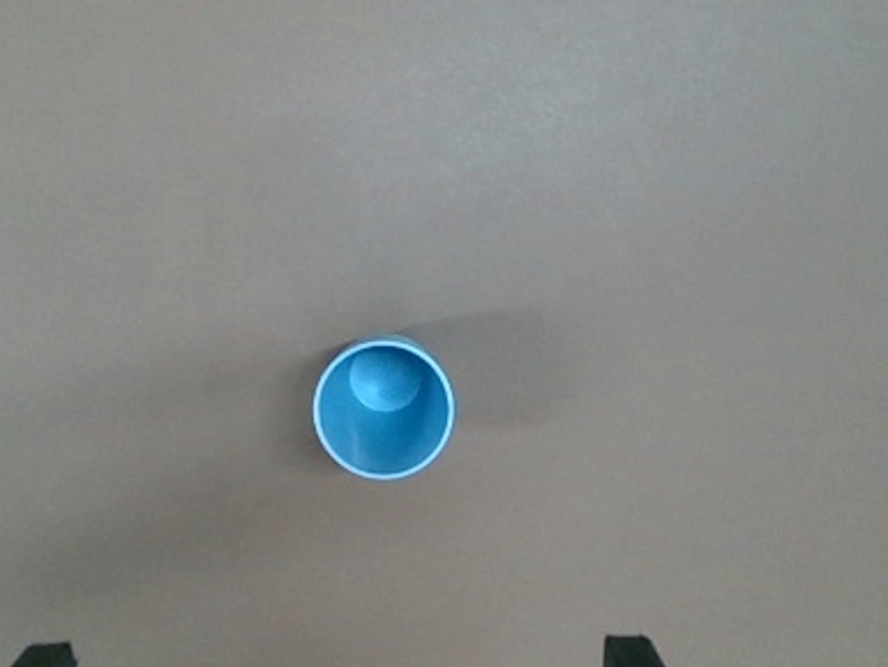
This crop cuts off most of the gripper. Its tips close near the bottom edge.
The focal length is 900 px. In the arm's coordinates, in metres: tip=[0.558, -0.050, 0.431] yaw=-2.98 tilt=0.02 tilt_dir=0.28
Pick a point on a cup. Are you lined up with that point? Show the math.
Cup: pixel (384, 411)
Going straight down, the gripper lands at: (392, 349)
Error right in the picture ≈ -0.007 m
Error up in the picture ≈ -0.045 m
Picture right, in the arm's axes = (cos(yaw), sin(yaw)) = (cos(-2.98), sin(-2.98)) = (-0.987, -0.161)
Picture up, in the arm's axes = (-sin(yaw), cos(yaw)) = (0.161, -0.987)
Move = error right * picture right + error up * picture up = -0.007 * (-0.987, -0.161) + (-0.045) * (0.161, -0.987) = (0.000, 0.046) m
Target = tip + move = (0.558, -0.050) + (0.000, 0.046) = (0.558, -0.004) m
Length of the move = sqrt(0.000^2 + 0.046^2) = 0.046 m
Lined up (within 0.02 m)? 0.046 >= 0.02, so no
